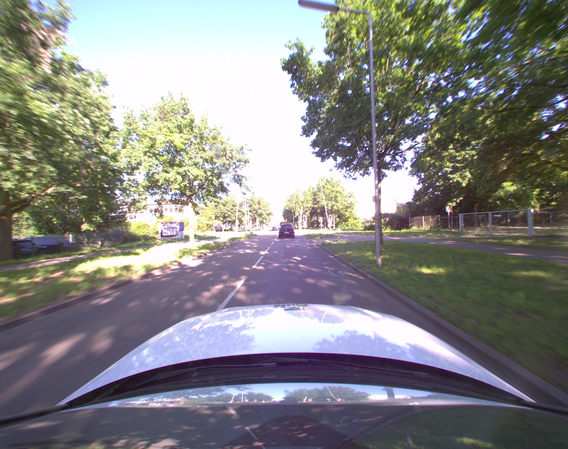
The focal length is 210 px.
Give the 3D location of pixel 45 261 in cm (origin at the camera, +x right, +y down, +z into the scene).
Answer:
(-1247, 194, 1094)

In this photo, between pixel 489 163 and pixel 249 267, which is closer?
pixel 249 267

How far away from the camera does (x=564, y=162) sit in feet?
37.6

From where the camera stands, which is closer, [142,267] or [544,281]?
[544,281]

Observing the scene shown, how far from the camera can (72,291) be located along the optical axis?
5.28 m

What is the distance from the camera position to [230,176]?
16.4 m

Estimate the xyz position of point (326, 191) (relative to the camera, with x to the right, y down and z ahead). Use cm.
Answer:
(1084, -890, 6036)

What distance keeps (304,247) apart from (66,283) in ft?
35.7

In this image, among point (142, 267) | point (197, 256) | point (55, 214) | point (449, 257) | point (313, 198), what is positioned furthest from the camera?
point (313, 198)

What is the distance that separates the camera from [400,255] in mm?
8128

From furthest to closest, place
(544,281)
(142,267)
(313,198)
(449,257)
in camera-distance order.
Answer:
1. (313,198)
2. (142,267)
3. (449,257)
4. (544,281)

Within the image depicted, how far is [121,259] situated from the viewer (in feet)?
33.3

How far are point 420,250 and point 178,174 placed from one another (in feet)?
50.2

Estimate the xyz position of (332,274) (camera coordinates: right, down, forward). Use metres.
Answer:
(1.40, 1.59, 6.73)

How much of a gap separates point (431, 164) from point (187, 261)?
14.7 m

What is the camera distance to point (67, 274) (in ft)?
24.2

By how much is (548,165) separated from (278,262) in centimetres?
1538

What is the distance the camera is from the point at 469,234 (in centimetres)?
1727

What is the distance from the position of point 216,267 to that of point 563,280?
9.41 meters

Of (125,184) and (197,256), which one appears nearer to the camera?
(197,256)

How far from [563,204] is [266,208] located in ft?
168

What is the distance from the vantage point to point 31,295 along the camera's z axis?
16.2 ft

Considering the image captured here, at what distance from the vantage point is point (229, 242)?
2155 centimetres
